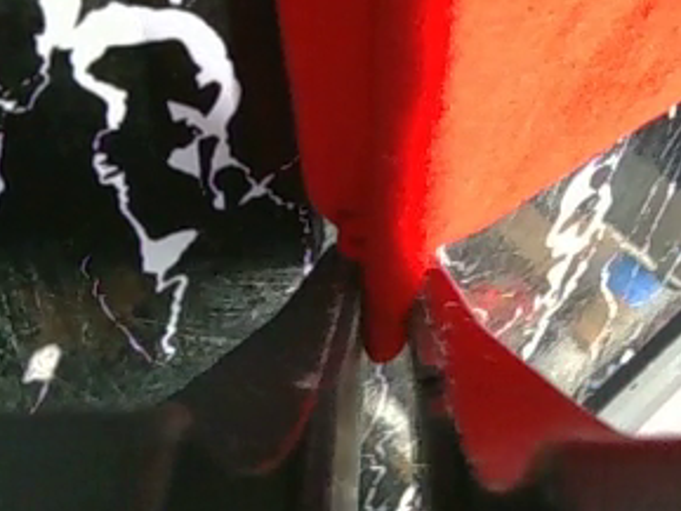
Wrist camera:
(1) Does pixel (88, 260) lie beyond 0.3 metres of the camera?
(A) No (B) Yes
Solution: (A) No
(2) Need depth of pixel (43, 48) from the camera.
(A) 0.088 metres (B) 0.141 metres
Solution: (A) 0.088 metres
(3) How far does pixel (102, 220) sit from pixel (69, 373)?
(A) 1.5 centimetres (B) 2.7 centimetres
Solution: (B) 2.7 centimetres
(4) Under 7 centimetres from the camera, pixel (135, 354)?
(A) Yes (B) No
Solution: (B) No
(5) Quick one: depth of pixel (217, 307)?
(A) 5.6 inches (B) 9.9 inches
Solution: (A) 5.6 inches
